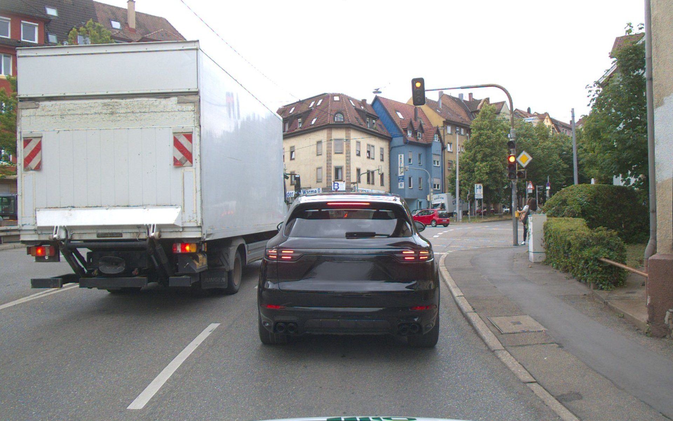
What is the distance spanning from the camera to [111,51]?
24.1ft

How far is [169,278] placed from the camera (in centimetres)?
765

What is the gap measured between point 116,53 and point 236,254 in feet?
11.9

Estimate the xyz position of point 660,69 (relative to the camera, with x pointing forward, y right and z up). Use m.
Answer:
(6.40, 3.60, 1.48)

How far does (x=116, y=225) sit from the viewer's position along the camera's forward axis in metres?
7.16

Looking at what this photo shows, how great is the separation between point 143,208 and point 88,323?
1.59 meters

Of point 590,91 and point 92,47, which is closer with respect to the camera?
point 92,47

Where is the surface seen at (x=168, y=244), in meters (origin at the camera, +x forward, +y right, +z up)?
(8.25, -2.54, -0.52)

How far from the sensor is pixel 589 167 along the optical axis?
1696 cm

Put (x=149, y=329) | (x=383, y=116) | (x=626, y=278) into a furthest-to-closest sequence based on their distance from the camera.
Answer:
(x=383, y=116), (x=626, y=278), (x=149, y=329)

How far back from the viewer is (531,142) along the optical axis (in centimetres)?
6775

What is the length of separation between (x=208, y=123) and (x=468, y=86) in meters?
15.5

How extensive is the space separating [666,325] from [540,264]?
6.34 m

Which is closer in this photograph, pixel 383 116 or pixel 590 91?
pixel 590 91

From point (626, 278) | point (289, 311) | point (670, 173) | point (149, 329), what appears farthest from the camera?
point (626, 278)

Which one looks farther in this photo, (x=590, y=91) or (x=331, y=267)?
(x=590, y=91)

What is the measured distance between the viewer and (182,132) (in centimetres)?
723

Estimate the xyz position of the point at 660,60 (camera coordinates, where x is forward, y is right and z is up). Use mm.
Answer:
(6391, 3593, 1577)

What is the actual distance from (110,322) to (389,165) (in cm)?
7266

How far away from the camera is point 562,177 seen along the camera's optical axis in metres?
75.5

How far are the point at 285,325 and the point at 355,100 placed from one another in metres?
73.1

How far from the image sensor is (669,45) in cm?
638

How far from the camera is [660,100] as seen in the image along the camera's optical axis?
6331 millimetres
